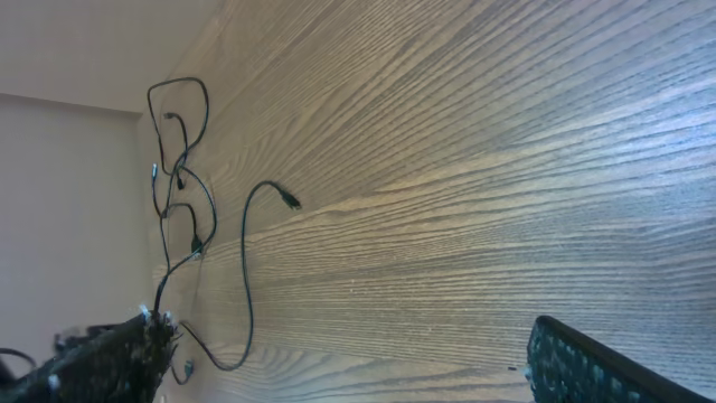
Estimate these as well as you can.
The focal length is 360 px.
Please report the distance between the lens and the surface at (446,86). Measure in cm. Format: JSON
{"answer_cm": 30.1}
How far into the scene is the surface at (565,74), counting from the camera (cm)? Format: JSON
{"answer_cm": 23.9}
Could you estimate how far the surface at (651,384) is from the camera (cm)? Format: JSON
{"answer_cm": 6.1}
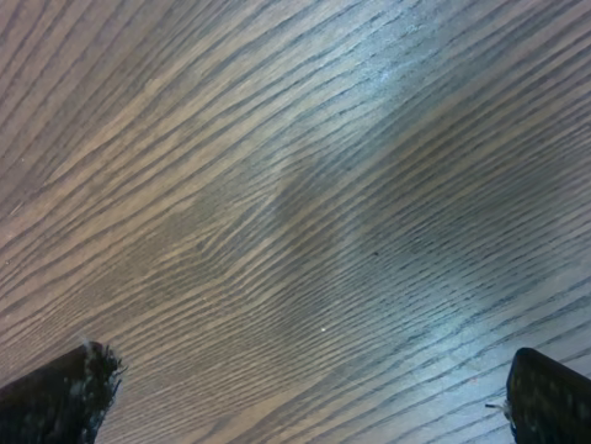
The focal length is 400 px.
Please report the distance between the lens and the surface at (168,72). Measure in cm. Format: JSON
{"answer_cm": 18.3}
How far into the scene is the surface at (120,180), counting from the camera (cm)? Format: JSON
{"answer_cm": 20.7}
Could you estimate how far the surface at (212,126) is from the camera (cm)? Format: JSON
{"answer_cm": 18.5}
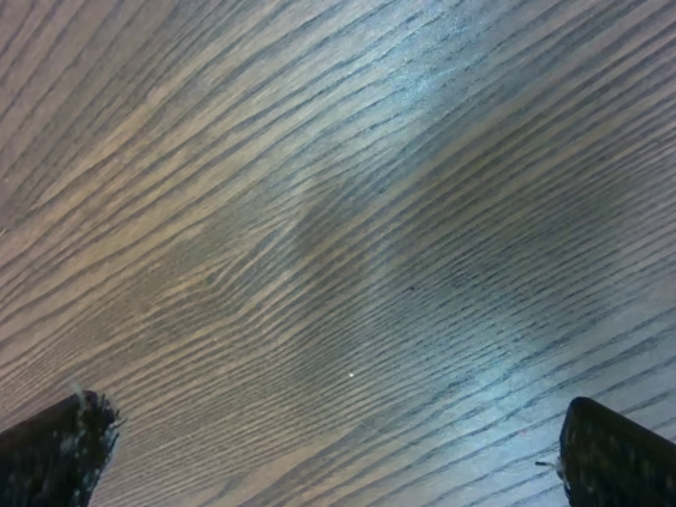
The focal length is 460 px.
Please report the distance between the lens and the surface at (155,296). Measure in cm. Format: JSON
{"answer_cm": 21.2}
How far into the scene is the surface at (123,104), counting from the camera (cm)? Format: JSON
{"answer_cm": 18.8}
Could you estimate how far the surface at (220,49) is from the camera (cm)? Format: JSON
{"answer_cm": 17.2}
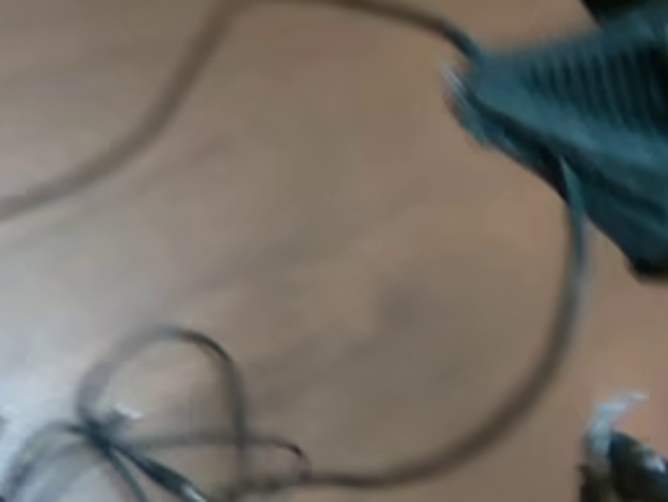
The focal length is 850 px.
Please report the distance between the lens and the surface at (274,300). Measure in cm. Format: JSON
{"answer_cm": 64.9}
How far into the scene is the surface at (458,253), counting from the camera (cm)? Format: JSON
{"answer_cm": 74.6}
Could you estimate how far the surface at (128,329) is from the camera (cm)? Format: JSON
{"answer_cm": 58.9}
